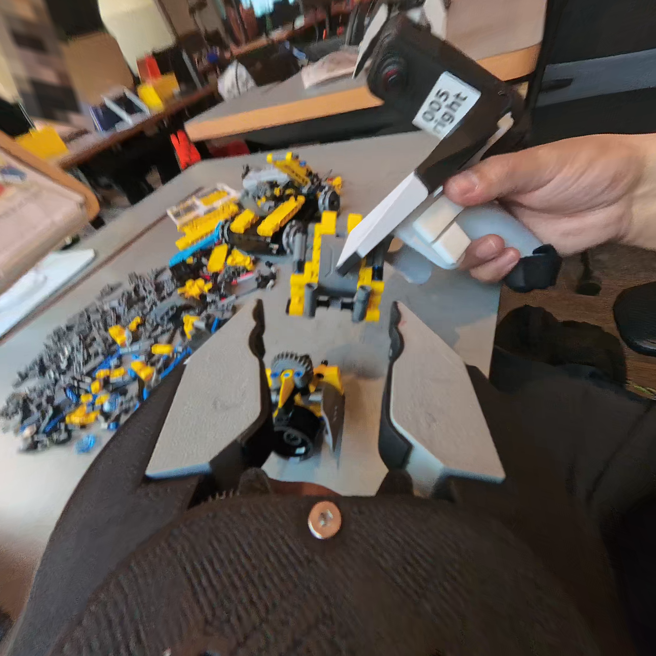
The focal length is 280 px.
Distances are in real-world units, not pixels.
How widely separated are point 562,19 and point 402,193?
964 millimetres

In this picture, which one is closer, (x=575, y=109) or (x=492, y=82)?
(x=492, y=82)

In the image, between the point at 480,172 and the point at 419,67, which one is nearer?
the point at 480,172

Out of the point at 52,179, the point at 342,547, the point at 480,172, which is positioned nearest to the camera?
the point at 342,547

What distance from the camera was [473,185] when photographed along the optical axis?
0.499 ft

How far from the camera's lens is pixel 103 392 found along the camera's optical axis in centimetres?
26.0

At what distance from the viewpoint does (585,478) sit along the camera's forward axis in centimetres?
20.9

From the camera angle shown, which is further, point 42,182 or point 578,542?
point 42,182

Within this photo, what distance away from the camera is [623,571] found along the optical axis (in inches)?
6.15

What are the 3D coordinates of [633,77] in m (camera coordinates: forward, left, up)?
(0.674, -0.748, 0.613)

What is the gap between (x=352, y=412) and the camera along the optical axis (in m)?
0.193

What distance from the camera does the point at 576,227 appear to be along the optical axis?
180 millimetres

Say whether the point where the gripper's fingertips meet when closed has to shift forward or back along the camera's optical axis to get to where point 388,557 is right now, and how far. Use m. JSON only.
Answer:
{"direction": "back", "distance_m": 0.107}

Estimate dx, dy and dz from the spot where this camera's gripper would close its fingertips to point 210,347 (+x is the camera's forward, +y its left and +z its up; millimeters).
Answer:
(-55, 41, -22)

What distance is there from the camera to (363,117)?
53.8cm

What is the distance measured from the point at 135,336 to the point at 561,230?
1.275 ft

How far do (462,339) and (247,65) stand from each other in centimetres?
103.3

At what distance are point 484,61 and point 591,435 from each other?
49.9 centimetres

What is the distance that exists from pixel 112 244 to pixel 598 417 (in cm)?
72.9

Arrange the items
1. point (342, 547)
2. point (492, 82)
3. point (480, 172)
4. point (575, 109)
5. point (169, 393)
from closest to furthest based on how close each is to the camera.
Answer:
point (342, 547)
point (169, 393)
point (480, 172)
point (492, 82)
point (575, 109)

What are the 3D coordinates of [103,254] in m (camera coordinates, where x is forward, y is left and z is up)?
(0.492, 0.402, 0.131)

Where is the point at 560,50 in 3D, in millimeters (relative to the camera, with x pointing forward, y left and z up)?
(687, -580, 693)

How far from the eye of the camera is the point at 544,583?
4.4cm

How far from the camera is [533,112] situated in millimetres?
761

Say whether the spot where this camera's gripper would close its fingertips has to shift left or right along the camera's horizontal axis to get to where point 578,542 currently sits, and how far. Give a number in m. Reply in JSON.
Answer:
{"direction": "right", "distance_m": 0.046}

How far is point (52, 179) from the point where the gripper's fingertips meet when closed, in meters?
0.602

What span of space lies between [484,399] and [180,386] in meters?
0.089
